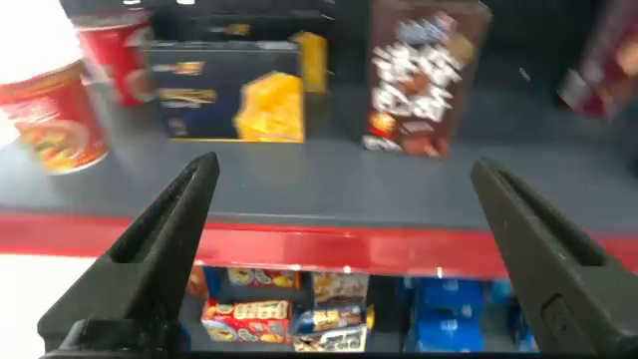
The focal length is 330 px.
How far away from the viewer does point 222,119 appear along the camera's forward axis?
35.4 cm

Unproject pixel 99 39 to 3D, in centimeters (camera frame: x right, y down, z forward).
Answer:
(-26.1, -17.2, 38.5)

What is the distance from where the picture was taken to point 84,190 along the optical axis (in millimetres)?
304

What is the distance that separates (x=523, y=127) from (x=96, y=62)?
1.747 ft

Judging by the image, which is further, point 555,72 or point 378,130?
point 555,72

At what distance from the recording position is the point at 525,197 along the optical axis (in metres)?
0.10

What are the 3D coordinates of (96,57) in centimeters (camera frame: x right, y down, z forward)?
(-27.4, -15.6, 39.9)

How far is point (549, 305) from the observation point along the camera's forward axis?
0.08m

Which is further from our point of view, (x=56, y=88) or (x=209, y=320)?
(x=209, y=320)

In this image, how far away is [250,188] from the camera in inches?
11.85

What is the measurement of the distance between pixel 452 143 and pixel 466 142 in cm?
1.7

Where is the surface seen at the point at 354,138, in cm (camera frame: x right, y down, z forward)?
(4.0, -5.2, 37.0)

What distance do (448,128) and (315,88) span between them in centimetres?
20.7

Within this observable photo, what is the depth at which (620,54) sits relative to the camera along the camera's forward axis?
0.37 meters

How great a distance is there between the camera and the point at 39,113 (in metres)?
0.29

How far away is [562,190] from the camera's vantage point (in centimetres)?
30.7

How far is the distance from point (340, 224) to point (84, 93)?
276 mm

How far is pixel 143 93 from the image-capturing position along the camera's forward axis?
1.415 feet

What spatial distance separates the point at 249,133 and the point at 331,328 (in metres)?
0.27

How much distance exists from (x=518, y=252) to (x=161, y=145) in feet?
1.17
